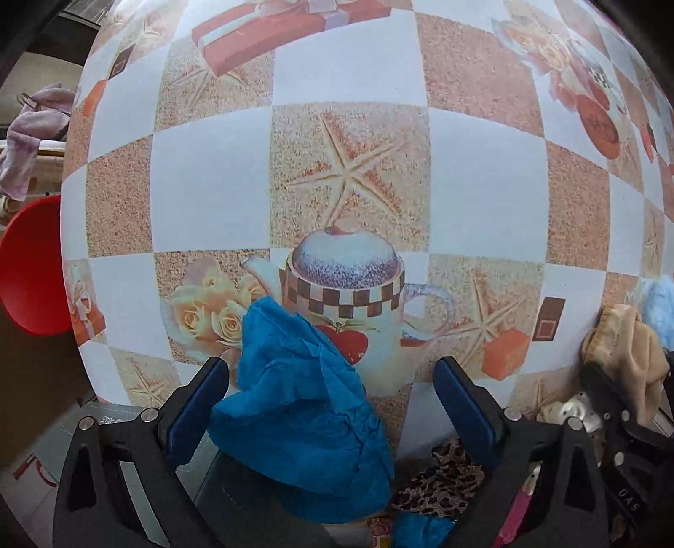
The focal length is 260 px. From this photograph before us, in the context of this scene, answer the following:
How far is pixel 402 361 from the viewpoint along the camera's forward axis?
114 mm

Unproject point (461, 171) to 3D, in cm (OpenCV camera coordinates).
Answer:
(5.4, -4.8, 8.9)

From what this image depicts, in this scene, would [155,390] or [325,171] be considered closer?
[325,171]

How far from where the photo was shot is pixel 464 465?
9.6 cm

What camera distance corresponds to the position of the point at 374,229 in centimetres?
10.0

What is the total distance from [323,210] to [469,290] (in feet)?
0.23

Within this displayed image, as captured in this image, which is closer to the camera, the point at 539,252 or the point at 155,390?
the point at 539,252

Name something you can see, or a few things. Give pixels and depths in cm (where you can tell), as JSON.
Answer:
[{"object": "crumpled blue cloth", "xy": [303, 413], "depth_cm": 10.0}, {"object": "red chair", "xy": [30, 269]}]

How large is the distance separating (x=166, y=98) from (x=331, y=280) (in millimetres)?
129

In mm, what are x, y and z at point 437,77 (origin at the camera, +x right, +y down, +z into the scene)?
(47, -92, 78)

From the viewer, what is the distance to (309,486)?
8.9 cm

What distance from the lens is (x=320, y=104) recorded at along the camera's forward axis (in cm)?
8.7

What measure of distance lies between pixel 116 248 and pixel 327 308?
0.13 metres

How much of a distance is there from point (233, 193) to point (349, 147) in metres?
0.05

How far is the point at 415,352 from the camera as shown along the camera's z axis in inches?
4.41

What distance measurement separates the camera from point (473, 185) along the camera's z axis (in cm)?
9.0

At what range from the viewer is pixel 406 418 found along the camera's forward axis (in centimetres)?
12.3
